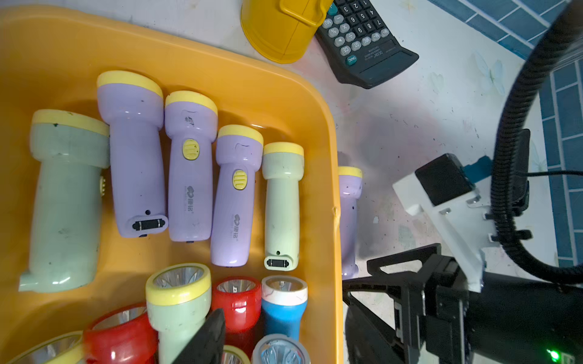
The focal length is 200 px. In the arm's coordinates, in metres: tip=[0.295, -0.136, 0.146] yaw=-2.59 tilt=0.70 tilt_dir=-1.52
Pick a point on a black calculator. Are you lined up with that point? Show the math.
Black calculator: pixel (363, 41)
Where the gripper would land, going straight down: (244, 269)
Gap right in the image ≈ 0.156 m
Gap up in the image ≈ 0.270 m
Image right, in the arm's axes = (cos(yaw), sin(yaw)) = (cos(-2.59), sin(-2.59)) = (-0.852, -0.524)
Image up, in the arm's axes = (-sin(yaw), cos(yaw)) = (0.524, -0.852)
Move = gap right × image right + gap up × image up = 0.156 × (-0.852, -0.524) + 0.270 × (0.524, -0.852) = (0.009, -0.312) m
Target = tip + move = (0.295, -0.136) + (0.009, -0.312) = (0.304, -0.448) m
Distance to move = √(0.009² + (-0.312)²) = 0.312 m
Lined up (within 0.02 m)? 0.312 ≥ 0.02, so no
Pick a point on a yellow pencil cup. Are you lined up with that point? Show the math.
Yellow pencil cup: pixel (277, 28)
Where the gripper would land, going straight down: (244, 269)
Gap right in the image ≈ 0.026 m
Gap up in the image ≈ 0.228 m
Image right, in the arm's axes = (cos(yaw), sin(yaw)) = (cos(-2.59), sin(-2.59)) = (-0.852, -0.524)
Image up, in the arm's axes = (-sin(yaw), cos(yaw)) = (0.524, -0.852)
Move = gap right × image right + gap up × image up = 0.026 × (-0.852, -0.524) + 0.228 × (0.524, -0.852) = (0.097, -0.208) m
Target = tip + move = (0.295, -0.136) + (0.097, -0.208) = (0.392, -0.344) m
Distance to move = √(0.097² + (-0.208)²) = 0.230 m
Lined up (within 0.02 m)? 0.230 ≥ 0.02, so no
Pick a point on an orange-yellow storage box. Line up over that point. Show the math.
Orange-yellow storage box: pixel (318, 104)
Where the gripper would land, going straight down: (244, 269)
Gap right in the image ≈ 0.059 m
Gap up in the image ≈ 0.141 m
Image right, in the arm's axes = (cos(yaw), sin(yaw)) = (cos(-2.59), sin(-2.59)) = (-0.852, -0.524)
Image up, in the arm's axes = (-sin(yaw), cos(yaw)) = (0.524, -0.852)
Move = gap right × image right + gap up × image up = 0.059 × (-0.852, -0.524) + 0.141 × (0.524, -0.852) = (0.024, -0.151) m
Target = tip + move = (0.295, -0.136) + (0.024, -0.151) = (0.319, -0.287) m
Distance to move = √(0.024² + (-0.151)²) = 0.153 m
Lined up before the move (within 0.02 m)? 0.153 ≥ 0.02, so no
